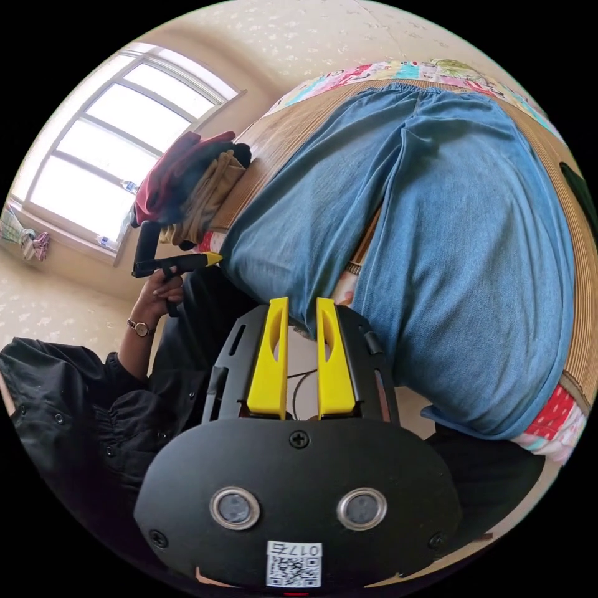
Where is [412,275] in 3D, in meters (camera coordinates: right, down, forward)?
(0.092, -0.025, 0.124)

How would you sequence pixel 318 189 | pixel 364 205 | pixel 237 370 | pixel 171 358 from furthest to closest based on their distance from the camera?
pixel 171 358
pixel 318 189
pixel 364 205
pixel 237 370

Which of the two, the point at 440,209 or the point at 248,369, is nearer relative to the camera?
the point at 248,369

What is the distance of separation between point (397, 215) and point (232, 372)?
0.613 ft

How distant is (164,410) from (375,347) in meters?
0.316

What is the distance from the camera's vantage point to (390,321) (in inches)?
5.17

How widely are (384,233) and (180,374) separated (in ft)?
1.231

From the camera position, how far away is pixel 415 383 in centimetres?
13.0

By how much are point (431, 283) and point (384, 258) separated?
4.6 centimetres

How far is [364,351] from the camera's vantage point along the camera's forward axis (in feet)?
0.259

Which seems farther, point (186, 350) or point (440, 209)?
point (186, 350)

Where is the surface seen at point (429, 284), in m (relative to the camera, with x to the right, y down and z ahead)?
(0.103, -0.017, 0.115)

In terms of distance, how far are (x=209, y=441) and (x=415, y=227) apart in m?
0.198

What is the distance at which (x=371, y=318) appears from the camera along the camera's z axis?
143 mm

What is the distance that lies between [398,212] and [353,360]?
15.5cm

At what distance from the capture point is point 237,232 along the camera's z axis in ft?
0.944

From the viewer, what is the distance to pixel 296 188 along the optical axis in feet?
0.748

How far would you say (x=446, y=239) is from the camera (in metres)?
0.113

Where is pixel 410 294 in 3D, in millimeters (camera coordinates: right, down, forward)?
(89, -8, 124)

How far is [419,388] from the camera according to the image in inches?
5.06

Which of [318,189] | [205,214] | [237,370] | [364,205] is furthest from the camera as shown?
[205,214]

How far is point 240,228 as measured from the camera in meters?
0.282

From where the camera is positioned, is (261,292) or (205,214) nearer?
(261,292)
